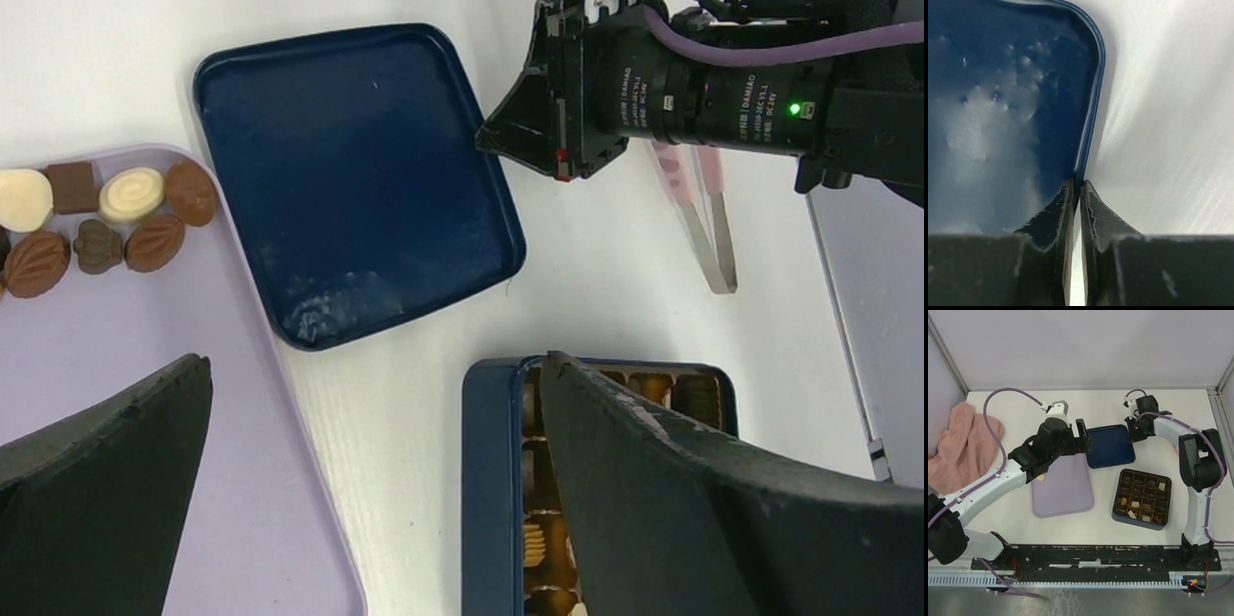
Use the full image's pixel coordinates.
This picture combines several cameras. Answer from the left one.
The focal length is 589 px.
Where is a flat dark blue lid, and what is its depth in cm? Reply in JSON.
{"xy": [352, 181], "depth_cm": 37.4}
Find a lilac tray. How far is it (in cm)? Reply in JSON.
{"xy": [217, 466], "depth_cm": 31.6}
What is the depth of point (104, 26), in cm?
32.7
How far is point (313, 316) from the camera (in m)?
0.350
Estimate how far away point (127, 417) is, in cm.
10.1
